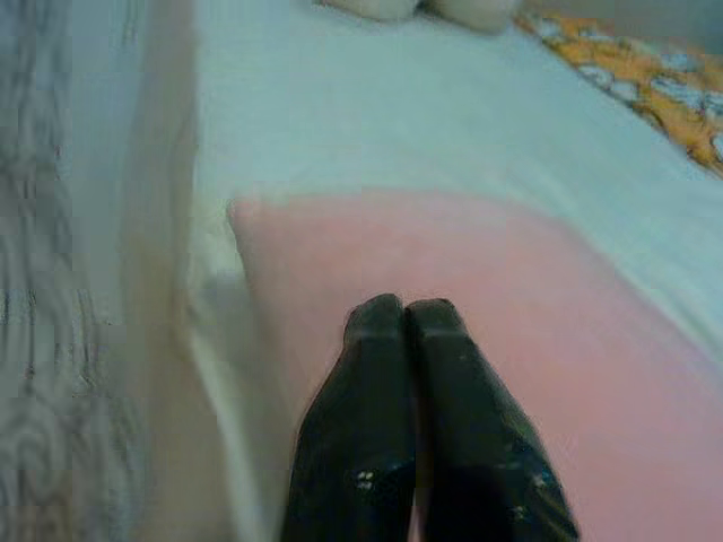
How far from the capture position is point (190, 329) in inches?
12.67

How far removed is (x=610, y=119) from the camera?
33.27 inches

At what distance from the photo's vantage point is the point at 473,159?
615mm

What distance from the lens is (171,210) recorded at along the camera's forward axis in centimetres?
35.2

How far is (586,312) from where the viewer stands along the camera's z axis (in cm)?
24.8

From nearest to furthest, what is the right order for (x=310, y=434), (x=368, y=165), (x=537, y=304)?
(x=310, y=434) < (x=537, y=304) < (x=368, y=165)

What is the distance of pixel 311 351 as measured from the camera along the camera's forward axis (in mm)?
237

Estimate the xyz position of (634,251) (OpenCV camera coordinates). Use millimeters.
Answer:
(329, -23, 555)

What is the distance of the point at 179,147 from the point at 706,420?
43.4 centimetres

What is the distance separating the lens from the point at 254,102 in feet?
1.907

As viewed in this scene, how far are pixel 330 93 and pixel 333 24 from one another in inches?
11.29

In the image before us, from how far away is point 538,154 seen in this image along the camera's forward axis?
67.6cm

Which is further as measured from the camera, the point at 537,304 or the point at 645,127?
the point at 645,127

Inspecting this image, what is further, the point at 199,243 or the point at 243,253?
the point at 199,243

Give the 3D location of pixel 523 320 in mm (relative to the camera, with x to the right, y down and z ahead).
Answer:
(80, 25, 231)

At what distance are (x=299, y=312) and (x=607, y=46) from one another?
4.187ft

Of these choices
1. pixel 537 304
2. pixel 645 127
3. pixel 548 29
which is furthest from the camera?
pixel 548 29

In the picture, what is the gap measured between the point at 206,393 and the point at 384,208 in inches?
6.49

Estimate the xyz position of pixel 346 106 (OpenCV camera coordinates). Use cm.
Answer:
(-2.6, -22.6, 63.0)

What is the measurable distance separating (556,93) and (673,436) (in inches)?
32.20

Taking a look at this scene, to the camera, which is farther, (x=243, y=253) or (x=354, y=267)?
(x=243, y=253)

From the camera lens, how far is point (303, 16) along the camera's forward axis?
2.752 ft

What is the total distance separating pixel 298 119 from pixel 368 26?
0.420 metres
